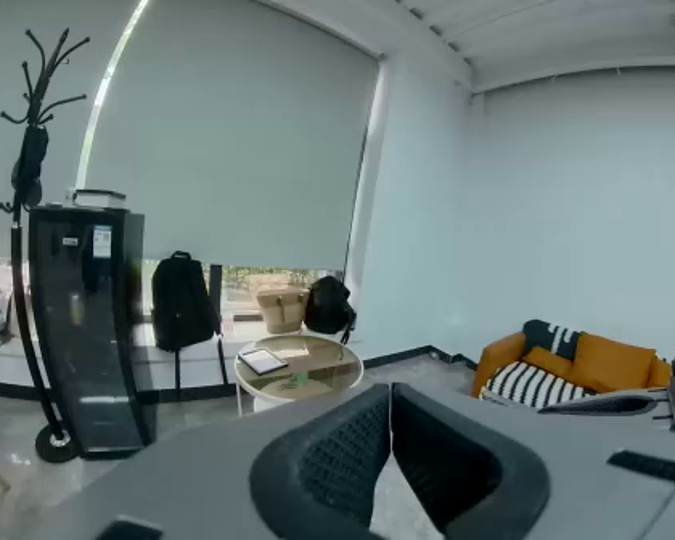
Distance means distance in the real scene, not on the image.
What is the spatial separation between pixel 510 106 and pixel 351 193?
1.87 metres

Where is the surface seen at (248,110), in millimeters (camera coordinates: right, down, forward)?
(-641, -1059, 1468)

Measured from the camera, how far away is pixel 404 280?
6.797ft

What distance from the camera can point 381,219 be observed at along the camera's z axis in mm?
1845

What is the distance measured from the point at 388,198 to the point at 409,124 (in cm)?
68.9

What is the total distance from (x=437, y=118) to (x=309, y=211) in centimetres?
150.2

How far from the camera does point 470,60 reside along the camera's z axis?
1777 mm

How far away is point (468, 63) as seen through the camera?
183.2 cm

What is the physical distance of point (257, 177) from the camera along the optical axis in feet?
5.28

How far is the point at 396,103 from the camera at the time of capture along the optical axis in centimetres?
169.6

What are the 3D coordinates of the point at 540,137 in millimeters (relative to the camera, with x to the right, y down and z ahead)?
(1759, -1216, 1510)

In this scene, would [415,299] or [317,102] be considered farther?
[415,299]

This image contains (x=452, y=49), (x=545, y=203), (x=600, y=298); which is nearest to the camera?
(x=600, y=298)

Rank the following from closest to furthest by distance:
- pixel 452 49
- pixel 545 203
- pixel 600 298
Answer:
pixel 600 298 < pixel 545 203 < pixel 452 49

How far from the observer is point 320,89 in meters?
1.64

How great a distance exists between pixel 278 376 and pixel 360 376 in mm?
387

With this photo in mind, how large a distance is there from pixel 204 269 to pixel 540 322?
2.56 metres

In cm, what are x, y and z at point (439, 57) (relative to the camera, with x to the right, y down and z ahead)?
(85.0, -201.4, 167.5)

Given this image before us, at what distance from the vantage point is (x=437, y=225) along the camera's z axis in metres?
2.15

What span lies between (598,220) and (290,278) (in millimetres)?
2527

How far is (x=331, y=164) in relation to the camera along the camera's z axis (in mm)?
1825

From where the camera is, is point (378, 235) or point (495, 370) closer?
point (495, 370)

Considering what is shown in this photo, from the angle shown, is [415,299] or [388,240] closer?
[388,240]
